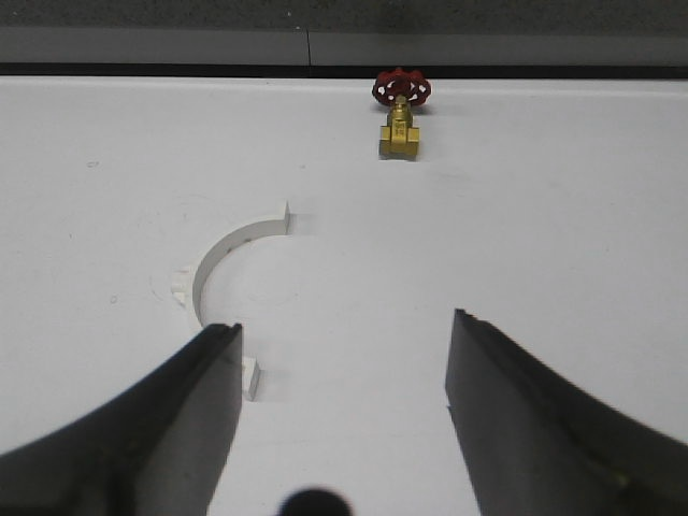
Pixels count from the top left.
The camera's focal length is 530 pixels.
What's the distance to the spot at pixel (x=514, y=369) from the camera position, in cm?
9.5
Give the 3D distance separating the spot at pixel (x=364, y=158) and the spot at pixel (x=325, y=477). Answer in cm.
26.0
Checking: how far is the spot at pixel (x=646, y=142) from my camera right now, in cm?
46.8
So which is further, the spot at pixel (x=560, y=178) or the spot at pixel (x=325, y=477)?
spot at pixel (x=560, y=178)
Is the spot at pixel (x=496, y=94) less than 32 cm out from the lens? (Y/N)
N
